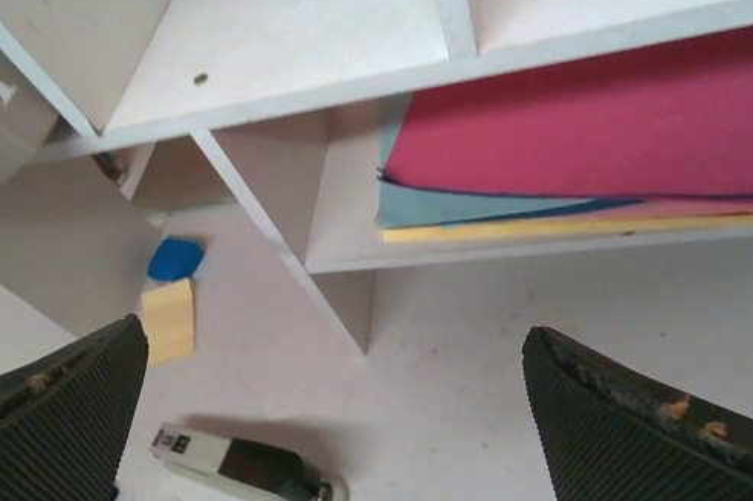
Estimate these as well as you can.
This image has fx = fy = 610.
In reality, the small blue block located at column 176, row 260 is 51 millimetres wide.
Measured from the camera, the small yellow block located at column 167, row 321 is 551 millimetres away.
